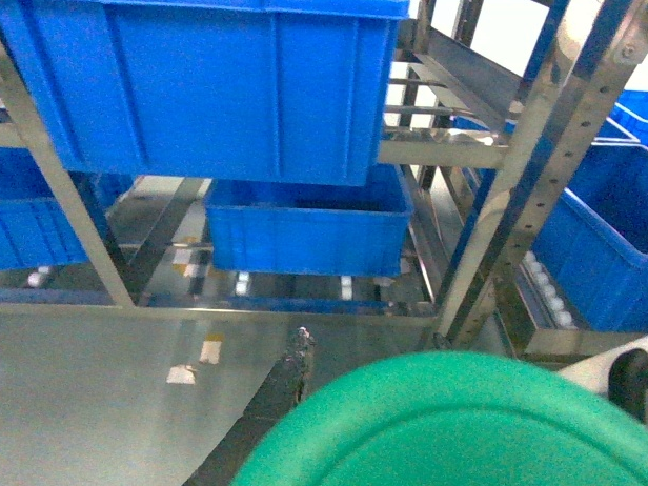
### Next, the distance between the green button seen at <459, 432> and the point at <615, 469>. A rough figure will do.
24 mm

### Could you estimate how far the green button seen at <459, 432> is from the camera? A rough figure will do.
66 mm

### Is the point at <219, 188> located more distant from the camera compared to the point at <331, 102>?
yes

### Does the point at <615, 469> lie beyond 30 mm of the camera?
yes

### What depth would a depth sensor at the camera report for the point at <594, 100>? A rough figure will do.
573 mm

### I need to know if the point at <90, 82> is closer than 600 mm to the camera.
yes

